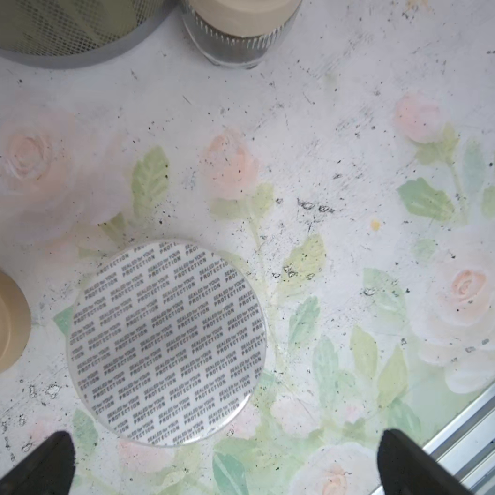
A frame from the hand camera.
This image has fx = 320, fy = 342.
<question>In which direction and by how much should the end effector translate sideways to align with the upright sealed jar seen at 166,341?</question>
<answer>Left: 1.1 in</answer>
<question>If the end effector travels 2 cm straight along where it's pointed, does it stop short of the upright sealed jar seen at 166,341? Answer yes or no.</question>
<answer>Yes</answer>
